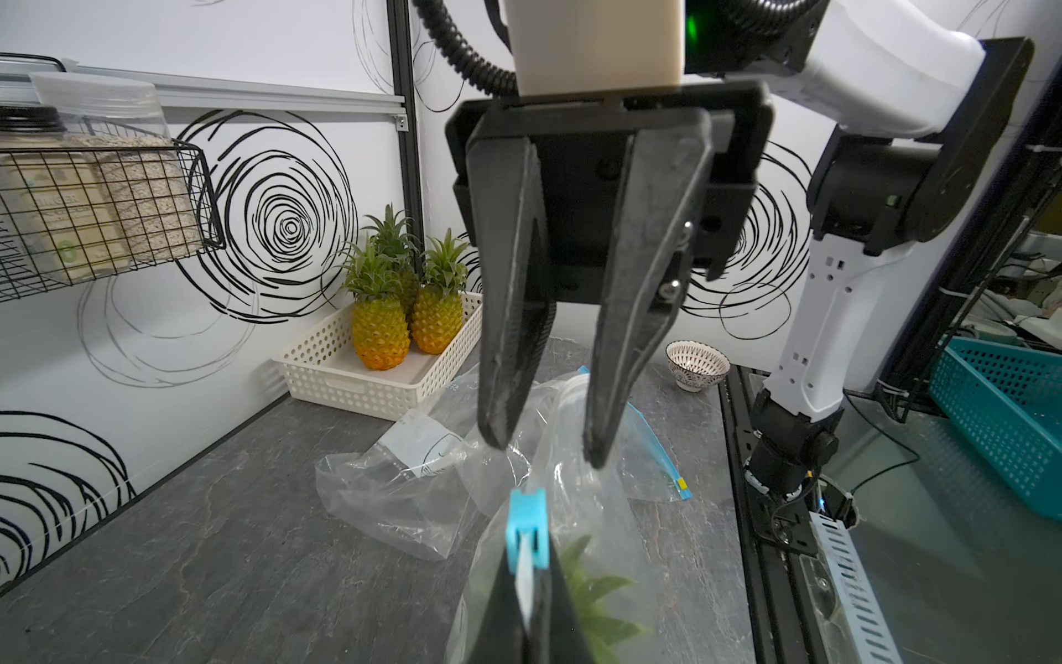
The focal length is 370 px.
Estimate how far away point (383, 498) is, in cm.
41.6
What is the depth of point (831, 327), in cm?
37.5
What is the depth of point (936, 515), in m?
0.506
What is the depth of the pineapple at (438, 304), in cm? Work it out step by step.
Physical size ≈ 22.5 cm
Edges: (432, 354), (449, 231)
Size in pixels = √((449 − 432)² + (354 − 231)²) = 124 px
Distance = focal length × physical size / size in pixels = 370 × 22.5 / 124 = 67.1 cm
